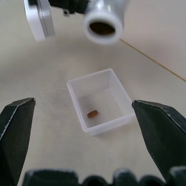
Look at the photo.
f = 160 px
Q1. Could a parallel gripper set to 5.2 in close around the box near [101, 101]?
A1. Yes.

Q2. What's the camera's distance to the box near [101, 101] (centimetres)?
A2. Approx. 26.1 cm.

